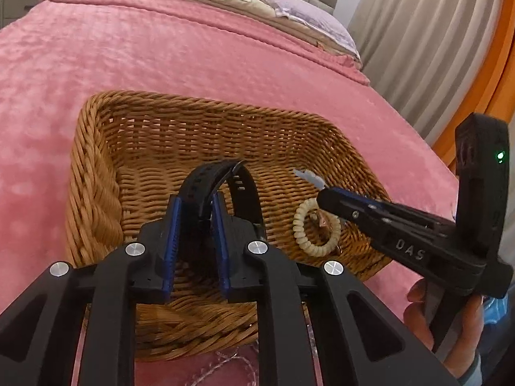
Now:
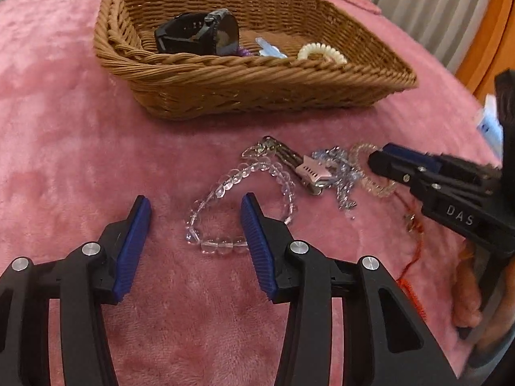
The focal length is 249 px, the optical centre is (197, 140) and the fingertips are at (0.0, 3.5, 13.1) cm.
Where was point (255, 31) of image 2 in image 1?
[247, 166]
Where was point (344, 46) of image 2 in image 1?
[338, 181]
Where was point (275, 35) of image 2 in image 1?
[268, 168]
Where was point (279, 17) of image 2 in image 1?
[276, 144]
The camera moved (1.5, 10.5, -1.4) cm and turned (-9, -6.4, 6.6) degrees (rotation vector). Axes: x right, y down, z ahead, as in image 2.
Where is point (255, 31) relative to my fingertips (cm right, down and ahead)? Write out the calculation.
Match in image 1: (247, 166)
Lens distortion: too large to triangulate
Depth by eye ~ 26.6 cm
Right of the camera ~ 6.7 cm
Down from the camera ~ -12.8 cm
From the fingertips = (right, down, depth) - fingertips = (6.7, -12.8, 26.6) - (0.0, 3.5, 13.1) = (6.7, -16.3, 13.5) cm
Between the fingers? no
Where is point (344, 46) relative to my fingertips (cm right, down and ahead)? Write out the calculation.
Match in image 1: (338, 181)
Lens distortion: too large to triangulate
Depth by eye ~ 25.4 cm
Right of the camera ~ 18.3 cm
Down from the camera ~ -11.7 cm
From the fingertips = (right, down, depth) - fingertips = (18.3, -11.7, 25.4) - (0.0, 3.5, 13.1) = (18.3, -15.2, 12.3) cm
Between the fingers? no
